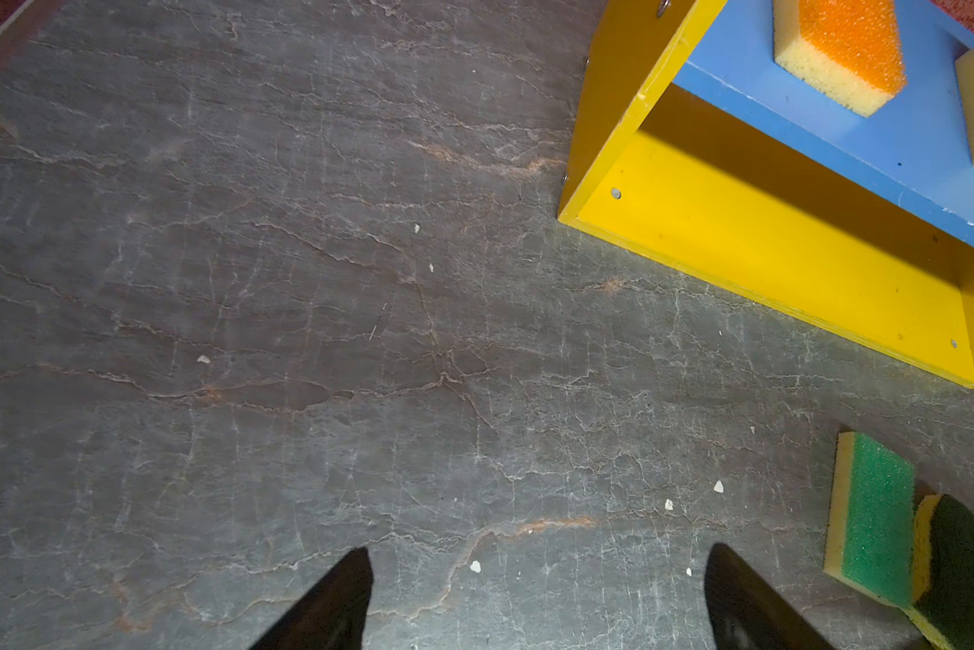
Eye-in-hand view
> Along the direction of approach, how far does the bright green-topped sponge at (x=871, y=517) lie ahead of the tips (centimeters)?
16.3 cm
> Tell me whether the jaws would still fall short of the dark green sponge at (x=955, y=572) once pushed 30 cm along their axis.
No
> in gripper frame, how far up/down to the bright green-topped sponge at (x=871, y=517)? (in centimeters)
Down: 17.4 cm
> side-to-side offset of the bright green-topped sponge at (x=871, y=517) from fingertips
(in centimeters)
Right: 27.6 cm
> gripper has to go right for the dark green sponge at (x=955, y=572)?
Yes
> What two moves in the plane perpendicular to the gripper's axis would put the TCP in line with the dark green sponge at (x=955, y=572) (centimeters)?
Right: 35.4 cm / down: 21.9 cm
